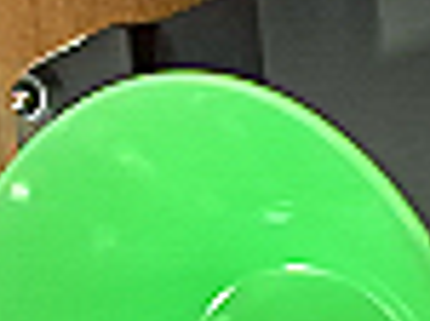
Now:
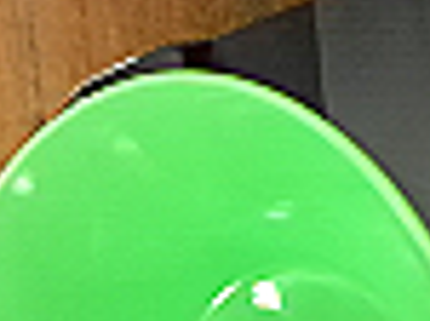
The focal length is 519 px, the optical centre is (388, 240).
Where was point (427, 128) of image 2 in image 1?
[361, 94]
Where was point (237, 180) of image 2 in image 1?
moved
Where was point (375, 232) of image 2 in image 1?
moved
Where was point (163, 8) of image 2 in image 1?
out of view
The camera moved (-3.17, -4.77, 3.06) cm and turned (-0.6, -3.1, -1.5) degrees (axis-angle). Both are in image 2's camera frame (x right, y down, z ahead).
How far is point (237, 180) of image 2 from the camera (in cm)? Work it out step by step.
Match in image 1: it moved, so can't triangulate
Depth ≈ 17.2 cm
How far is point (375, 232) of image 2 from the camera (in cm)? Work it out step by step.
Match in image 1: it moved, so can't triangulate
Depth ≈ 15.2 cm
